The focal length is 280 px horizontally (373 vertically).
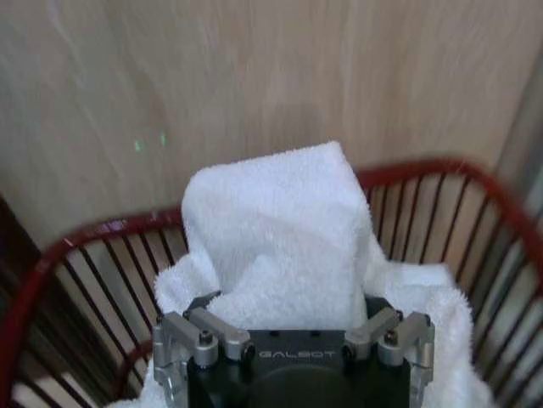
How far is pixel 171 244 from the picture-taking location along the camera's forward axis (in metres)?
0.273

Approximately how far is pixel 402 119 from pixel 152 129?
0.226 metres

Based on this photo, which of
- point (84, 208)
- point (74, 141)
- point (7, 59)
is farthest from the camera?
point (84, 208)

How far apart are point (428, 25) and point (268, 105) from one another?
0.137m

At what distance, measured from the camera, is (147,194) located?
26.4cm

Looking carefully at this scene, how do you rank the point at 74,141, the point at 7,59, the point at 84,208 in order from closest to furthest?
1. the point at 7,59
2. the point at 74,141
3. the point at 84,208

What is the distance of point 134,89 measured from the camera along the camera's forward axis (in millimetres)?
217

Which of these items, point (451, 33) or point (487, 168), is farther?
point (487, 168)

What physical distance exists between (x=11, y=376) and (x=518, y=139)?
445mm

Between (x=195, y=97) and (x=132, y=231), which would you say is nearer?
(x=195, y=97)

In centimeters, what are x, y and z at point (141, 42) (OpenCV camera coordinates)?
(-9.9, -9.3, 20.2)

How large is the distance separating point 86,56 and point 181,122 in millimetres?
75

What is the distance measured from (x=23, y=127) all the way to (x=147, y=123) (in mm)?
98

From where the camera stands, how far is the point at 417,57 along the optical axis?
0.228m

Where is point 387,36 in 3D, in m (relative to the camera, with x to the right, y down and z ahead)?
(0.091, -0.104, 0.217)

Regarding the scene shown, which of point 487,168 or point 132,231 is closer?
point 132,231

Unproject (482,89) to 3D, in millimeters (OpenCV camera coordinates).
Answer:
(192, -82, 247)

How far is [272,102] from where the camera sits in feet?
0.767

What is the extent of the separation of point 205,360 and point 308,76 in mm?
180

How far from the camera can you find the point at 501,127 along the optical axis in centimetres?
26.8

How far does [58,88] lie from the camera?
21.1cm

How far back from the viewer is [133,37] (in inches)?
7.88

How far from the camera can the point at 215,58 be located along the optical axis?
0.697 feet
